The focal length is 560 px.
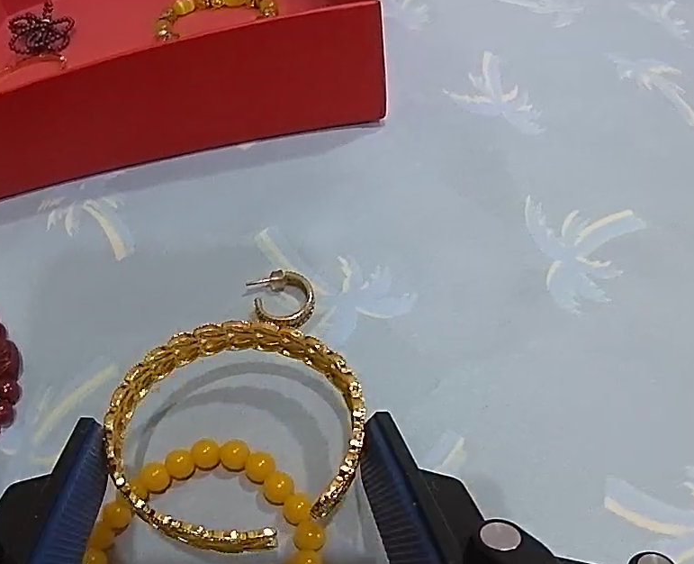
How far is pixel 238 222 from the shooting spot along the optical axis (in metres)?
0.183

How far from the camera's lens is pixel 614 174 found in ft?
0.616

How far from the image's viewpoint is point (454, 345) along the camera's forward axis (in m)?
0.152

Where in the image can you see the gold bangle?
[232, 407]

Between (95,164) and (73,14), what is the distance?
0.192 metres

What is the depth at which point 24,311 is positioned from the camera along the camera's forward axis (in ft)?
0.545

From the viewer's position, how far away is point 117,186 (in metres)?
0.198

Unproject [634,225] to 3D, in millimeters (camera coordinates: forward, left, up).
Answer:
(173, -100, 19)

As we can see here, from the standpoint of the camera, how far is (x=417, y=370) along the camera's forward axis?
14.8cm

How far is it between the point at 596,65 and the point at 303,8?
0.152 m

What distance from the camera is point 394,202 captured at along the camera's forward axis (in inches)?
7.24

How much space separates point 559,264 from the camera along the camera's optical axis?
16.6 cm

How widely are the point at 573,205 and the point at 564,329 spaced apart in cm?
4.9

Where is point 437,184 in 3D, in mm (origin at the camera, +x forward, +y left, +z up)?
(188, -32, 33)

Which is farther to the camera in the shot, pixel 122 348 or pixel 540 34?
pixel 540 34

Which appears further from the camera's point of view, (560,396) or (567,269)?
(567,269)

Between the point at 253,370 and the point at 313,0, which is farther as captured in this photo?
the point at 313,0

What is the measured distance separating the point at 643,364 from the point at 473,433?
5.6cm
